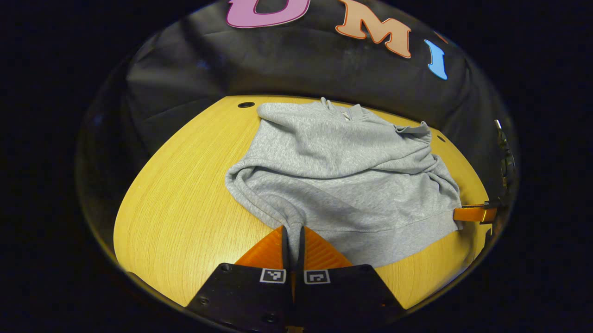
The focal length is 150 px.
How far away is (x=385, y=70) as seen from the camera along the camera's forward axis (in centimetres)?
35.6

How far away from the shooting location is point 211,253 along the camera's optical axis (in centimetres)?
12.0

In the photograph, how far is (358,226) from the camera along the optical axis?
148 millimetres

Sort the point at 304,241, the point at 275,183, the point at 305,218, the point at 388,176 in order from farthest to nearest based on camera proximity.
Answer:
the point at 388,176
the point at 275,183
the point at 305,218
the point at 304,241

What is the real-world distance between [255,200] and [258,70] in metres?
0.502

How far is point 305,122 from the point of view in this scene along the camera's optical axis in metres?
0.229

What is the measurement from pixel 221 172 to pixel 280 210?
0.119 m

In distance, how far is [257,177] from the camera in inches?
7.52

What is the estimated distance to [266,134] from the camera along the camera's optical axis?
25.8cm

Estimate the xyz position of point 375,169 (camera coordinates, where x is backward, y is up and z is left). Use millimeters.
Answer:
(-221, -1, -132)

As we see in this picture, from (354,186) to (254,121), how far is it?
284mm

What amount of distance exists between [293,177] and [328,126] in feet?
0.362

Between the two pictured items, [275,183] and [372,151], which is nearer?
[275,183]

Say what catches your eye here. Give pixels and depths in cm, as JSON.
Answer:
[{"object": "grey sweatshirt", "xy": [343, 171], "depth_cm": 20.5}]

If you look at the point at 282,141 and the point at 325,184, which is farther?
the point at 282,141

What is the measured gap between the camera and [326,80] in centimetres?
43.8

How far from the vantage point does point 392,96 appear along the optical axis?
0.436 meters

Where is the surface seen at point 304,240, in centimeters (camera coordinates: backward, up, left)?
(-11.3, -6.9, -0.7)
